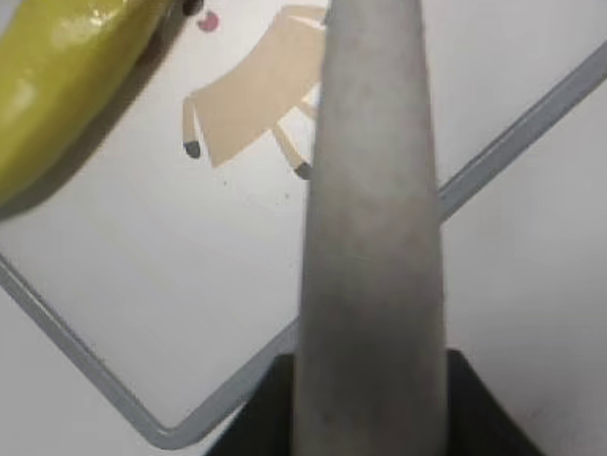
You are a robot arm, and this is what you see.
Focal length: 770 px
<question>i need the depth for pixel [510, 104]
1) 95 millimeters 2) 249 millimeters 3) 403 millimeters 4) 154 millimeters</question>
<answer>2) 249 millimeters</answer>
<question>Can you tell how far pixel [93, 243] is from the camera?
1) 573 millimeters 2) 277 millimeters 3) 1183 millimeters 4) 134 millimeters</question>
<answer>2) 277 millimeters</answer>
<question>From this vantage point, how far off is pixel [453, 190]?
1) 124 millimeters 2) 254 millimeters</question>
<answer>2) 254 millimeters</answer>
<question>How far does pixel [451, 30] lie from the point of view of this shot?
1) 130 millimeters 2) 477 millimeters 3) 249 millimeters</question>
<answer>3) 249 millimeters</answer>
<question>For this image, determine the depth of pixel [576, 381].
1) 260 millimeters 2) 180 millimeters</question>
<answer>1) 260 millimeters</answer>
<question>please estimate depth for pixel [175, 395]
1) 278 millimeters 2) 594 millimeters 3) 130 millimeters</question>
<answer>1) 278 millimeters</answer>
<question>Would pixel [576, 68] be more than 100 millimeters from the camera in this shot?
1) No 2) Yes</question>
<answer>2) Yes</answer>
